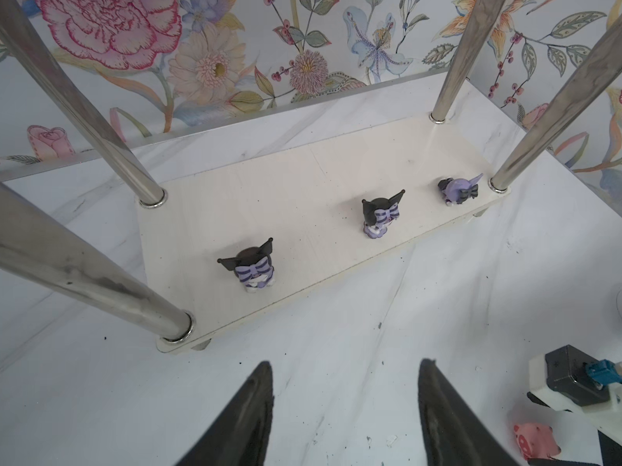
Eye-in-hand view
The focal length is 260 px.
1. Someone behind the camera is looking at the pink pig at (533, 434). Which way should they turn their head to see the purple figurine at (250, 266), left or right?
Left
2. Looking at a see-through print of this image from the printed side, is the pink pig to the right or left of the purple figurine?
Right
